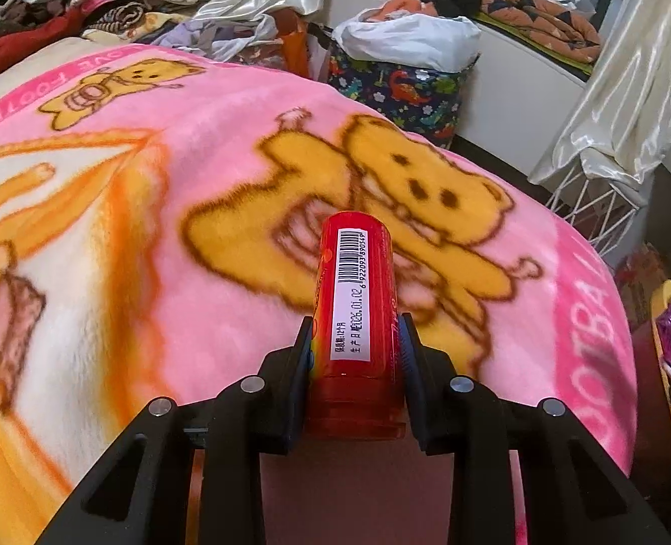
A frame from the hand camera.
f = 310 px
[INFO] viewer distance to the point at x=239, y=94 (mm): 222
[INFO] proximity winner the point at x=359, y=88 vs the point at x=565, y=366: point at x=565, y=366
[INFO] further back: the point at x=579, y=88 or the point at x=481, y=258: point at x=579, y=88
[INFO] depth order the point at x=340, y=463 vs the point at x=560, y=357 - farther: point at x=560, y=357
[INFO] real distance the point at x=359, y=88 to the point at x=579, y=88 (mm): 901
